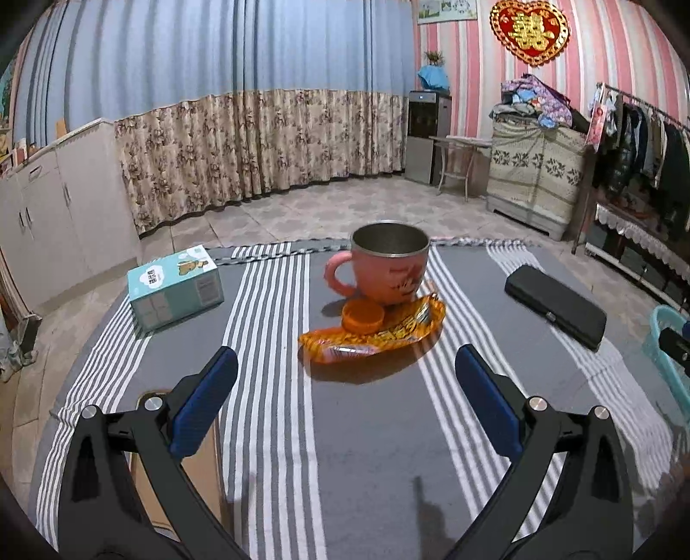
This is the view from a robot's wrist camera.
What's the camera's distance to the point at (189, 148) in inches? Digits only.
63.5
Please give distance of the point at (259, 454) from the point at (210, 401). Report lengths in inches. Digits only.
4.0
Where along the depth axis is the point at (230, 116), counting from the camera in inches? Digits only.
65.3
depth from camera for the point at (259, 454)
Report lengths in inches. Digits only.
5.6
